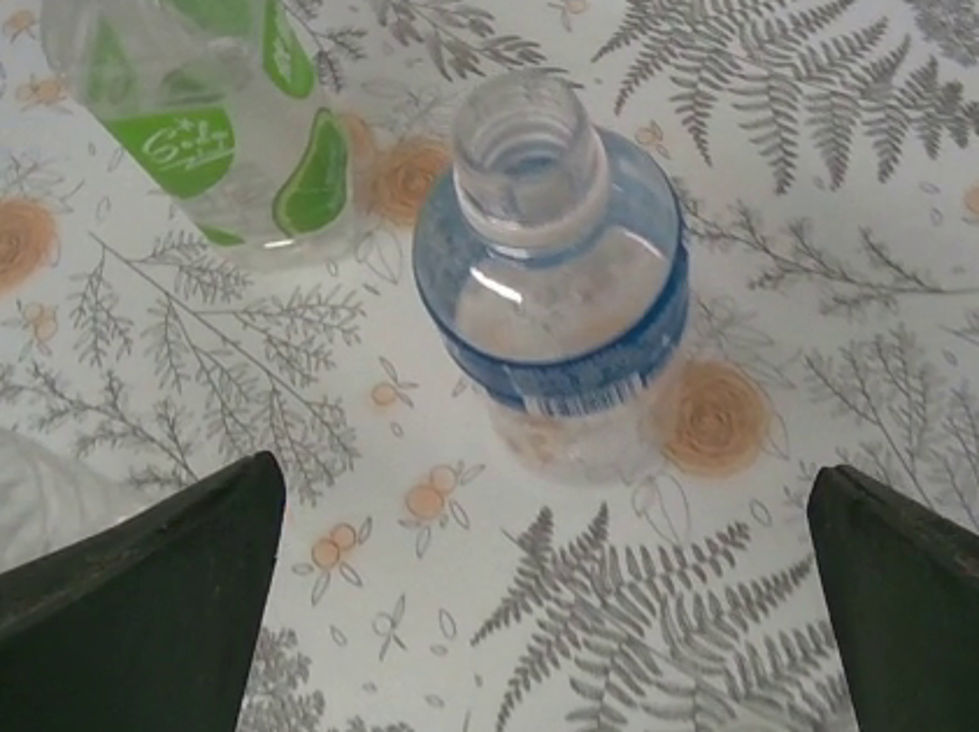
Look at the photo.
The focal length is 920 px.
1. In this photo, which way should my eyes move to go from the blue-label bottle seen at (552, 277) to the green-tinted bottle seen at (191, 80), left or right?
left
2. Suppose something hits the green-tinted bottle seen at (191, 80) on the side next to the blue-label bottle seen at (552, 277). Does the green-tinted bottle seen at (191, 80) move right or left in the image?
left
